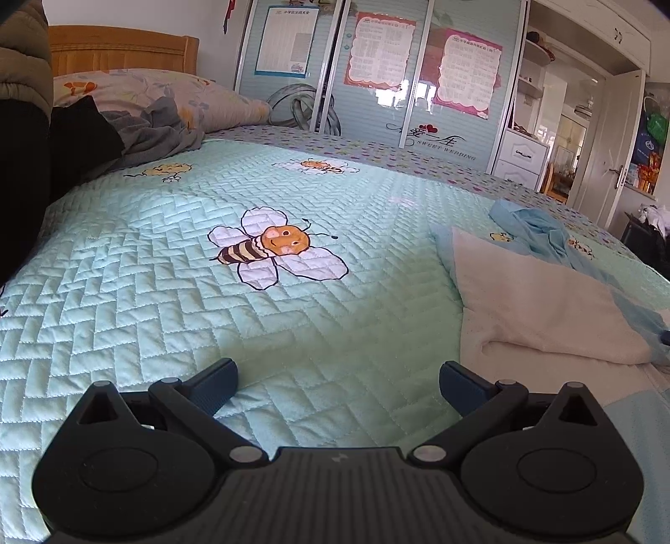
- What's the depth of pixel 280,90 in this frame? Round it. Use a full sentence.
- The picture puts pixel 280,90 at a depth of 7 feet.
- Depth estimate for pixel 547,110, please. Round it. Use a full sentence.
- In this image, the depth of pixel 547,110 is roughly 11 feet.
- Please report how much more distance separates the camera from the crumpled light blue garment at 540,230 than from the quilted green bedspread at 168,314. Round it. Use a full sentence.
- Along the optical axis, the crumpled light blue garment at 540,230 lies beyond the quilted green bedspread at 168,314 by 1 foot.
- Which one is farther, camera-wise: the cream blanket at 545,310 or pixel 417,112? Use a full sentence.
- For the cream blanket at 545,310 versus pixel 417,112, the deeper object is pixel 417,112.
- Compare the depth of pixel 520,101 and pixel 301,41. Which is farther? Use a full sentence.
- Measured from the camera, the farther of pixel 520,101 and pixel 301,41 is pixel 520,101.
